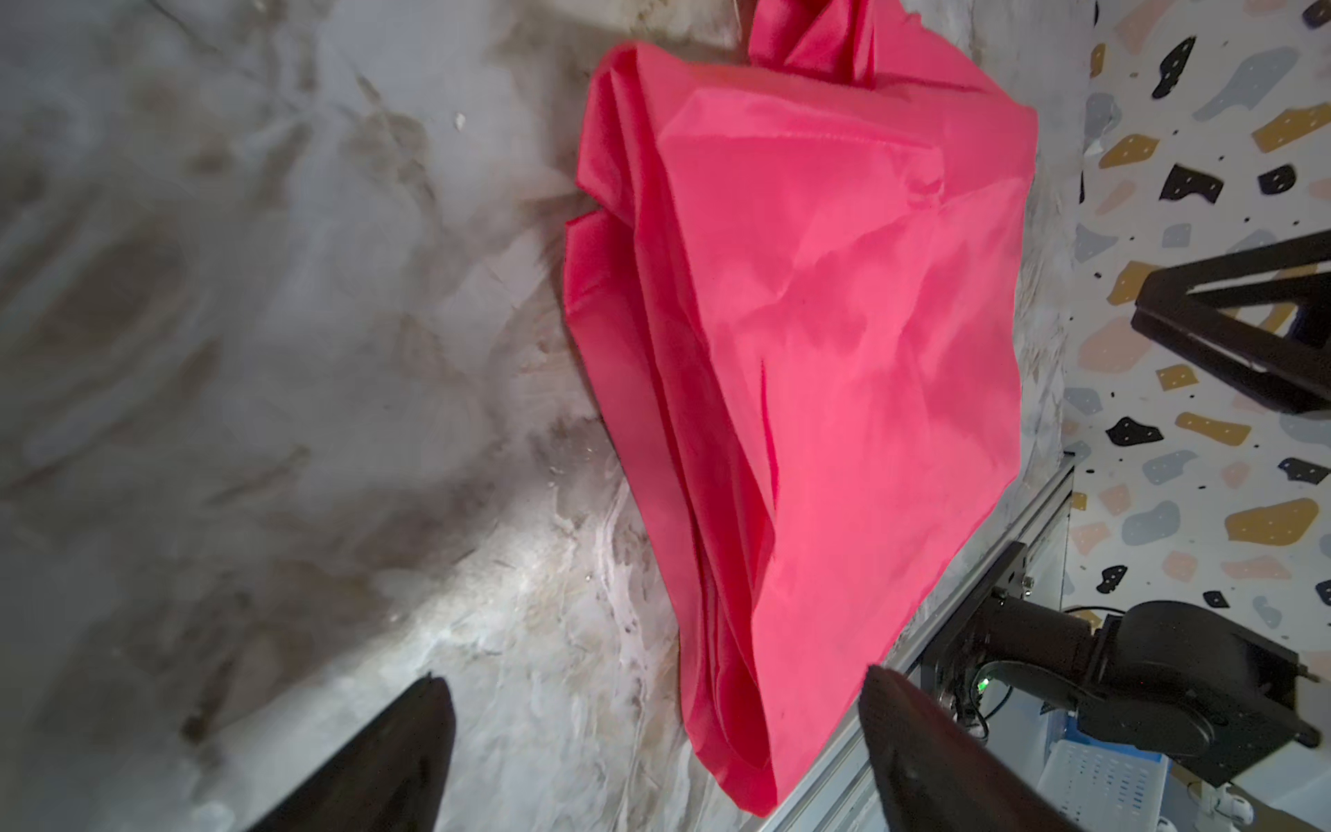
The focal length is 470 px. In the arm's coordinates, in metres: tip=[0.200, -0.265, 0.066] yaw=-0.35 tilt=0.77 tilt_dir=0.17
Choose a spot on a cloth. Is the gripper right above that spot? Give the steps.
Cloth: pixel (792, 261)
Going straight down, the gripper lands at: (544, 599)
Error right in the image ≈ 0.051 m
Error up in the image ≈ 0.087 m
Image right, in the arm's axes = (cos(yaw), sin(yaw)) = (cos(-0.35), sin(-0.35)) = (0.939, -0.343)
Image up, in the arm's axes = (-sin(yaw), cos(yaw)) = (0.343, 0.939)
Move = error right · image right + error up · image up = 0.051 · (0.939, -0.343) + 0.087 · (0.343, 0.939) = (0.078, 0.064) m
New position = tip + move = (0.200, -0.265) + (0.078, 0.064) = (0.278, -0.201) m
Distance to move = √(0.078² + 0.064²) = 0.101 m
Lined up (within 0.02 m)? 0.101 ≥ 0.02, so no
